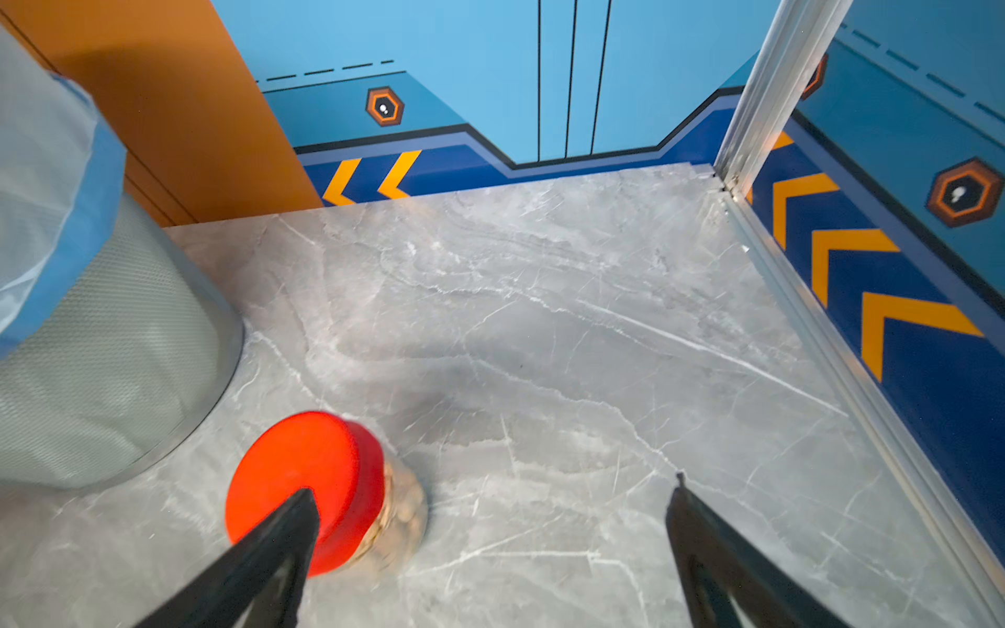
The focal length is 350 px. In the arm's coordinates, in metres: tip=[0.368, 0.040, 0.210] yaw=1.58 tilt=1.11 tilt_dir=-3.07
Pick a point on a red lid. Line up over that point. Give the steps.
Red lid: pixel (319, 452)
Spot straight below the gripper: (526, 559)
Error right in the image ≈ -0.096 m
Error up in the image ≈ 0.034 m
Image right, in the arm's axes = (cos(yaw), sin(yaw)) = (cos(1.58), sin(1.58)) = (-0.009, 1.000)
Image up, in the arm's axes = (-sin(yaw), cos(yaw)) = (-1.000, -0.009)
Move = error right · image right + error up · image up = -0.096 · (-0.009, 1.000) + 0.034 · (-1.000, -0.009) = (-0.033, -0.096) m
New position = tip + move = (0.368, 0.040) + (-0.033, -0.096) = (0.335, -0.056) m
Length of the move = √((-0.033)² + (-0.096)²) = 0.102 m
Already lined up (within 0.02 m)? 0.102 ≥ 0.02, so no
